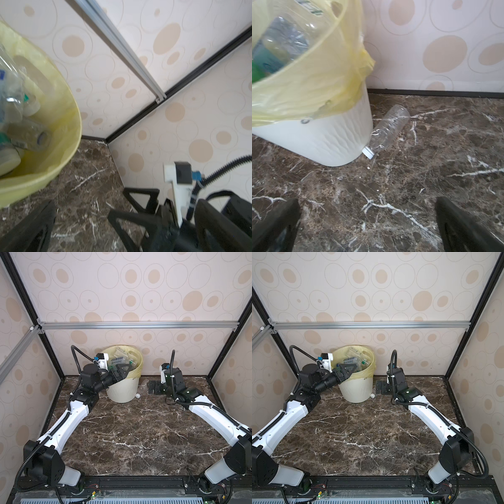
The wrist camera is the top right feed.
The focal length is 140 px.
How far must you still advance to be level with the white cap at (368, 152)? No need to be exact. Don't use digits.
twenty-three centimetres

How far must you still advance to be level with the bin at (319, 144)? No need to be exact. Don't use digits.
fifteen centimetres

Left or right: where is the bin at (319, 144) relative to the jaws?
left

